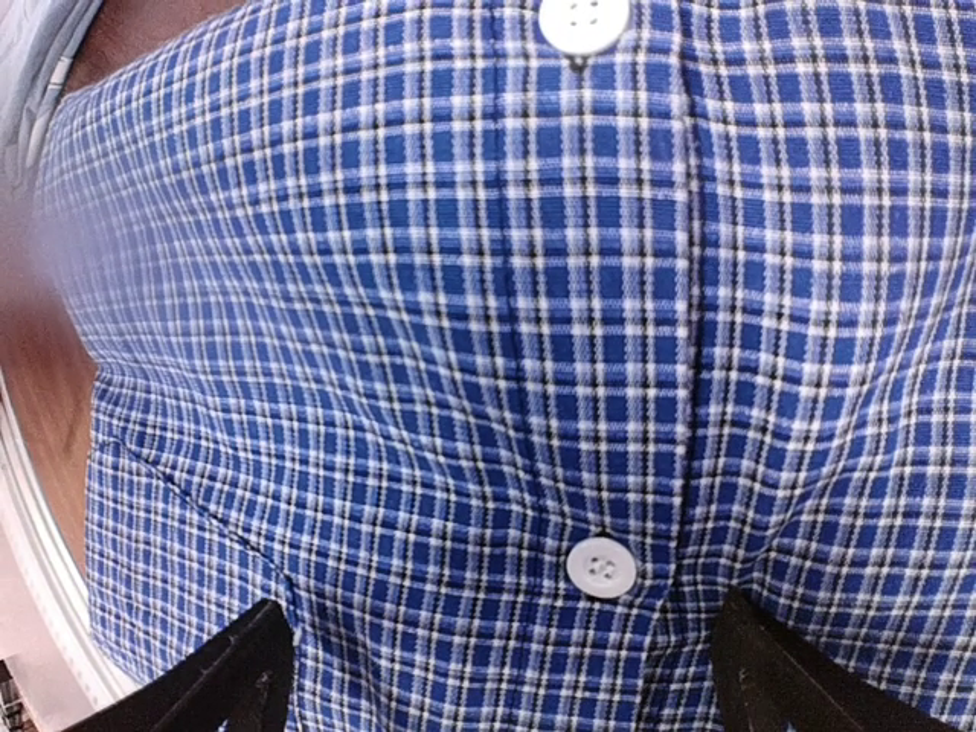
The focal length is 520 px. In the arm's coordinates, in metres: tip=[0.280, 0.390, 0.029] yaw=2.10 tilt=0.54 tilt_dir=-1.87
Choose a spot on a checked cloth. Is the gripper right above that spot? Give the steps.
Checked cloth: pixel (458, 305)
Going straight down, the gripper lands at: (511, 629)
Error right in the picture ≈ -0.003 m
Error up in the picture ≈ 0.064 m
Picture right, in the arm's axes = (cos(yaw), sin(yaw)) = (cos(2.10), sin(2.10)) = (-0.505, 0.863)
Picture up, in the arm's axes = (-sin(yaw), cos(yaw)) = (-0.863, -0.505)
Move = error right · picture right + error up · picture up = -0.003 · (-0.505, 0.863) + 0.064 · (-0.863, -0.505) = (-0.054, -0.035) m
New position = tip + move = (0.280, 0.390) + (-0.054, -0.035) = (0.226, 0.355) m
Distance to move = √((-0.054)² + (-0.035)²) = 0.064 m
Lined up (within 0.02 m)? 0.064 ≥ 0.02, so no
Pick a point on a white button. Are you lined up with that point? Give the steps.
White button: pixel (600, 566)
Going straight down, the gripper lands at: (511, 629)
Error right in the picture ≈ 0.016 m
Error up in the picture ≈ 0.014 m
Picture right, in the arm's axes = (cos(yaw), sin(yaw)) = (cos(2.10), sin(2.10)) = (-0.505, 0.863)
Picture up, in the arm's axes = (-sin(yaw), cos(yaw)) = (-0.863, -0.505)
Move = error right · picture right + error up · picture up = 0.016 · (-0.505, 0.863) + 0.014 · (-0.863, -0.505) = (-0.020, 0.007) m
New position = tip + move = (0.280, 0.390) + (-0.020, 0.007) = (0.260, 0.397) m
Distance to move = √((-0.020)² + 0.007²) = 0.021 m
Lined up (within 0.02 m)? 0.021 ≥ 0.02, so no
